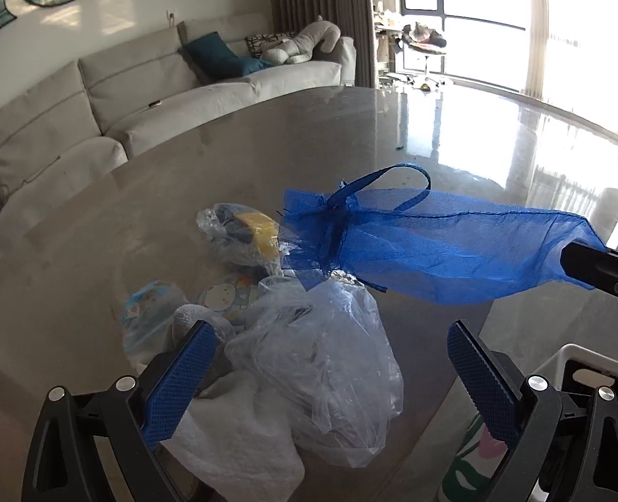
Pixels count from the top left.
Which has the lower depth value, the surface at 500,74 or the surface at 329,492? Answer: The surface at 329,492.
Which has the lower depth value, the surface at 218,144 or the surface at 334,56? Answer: The surface at 218,144.
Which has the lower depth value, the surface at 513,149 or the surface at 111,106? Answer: The surface at 513,149.
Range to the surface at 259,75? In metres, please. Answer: 1.37m.
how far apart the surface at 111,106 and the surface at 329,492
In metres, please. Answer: 1.86m.
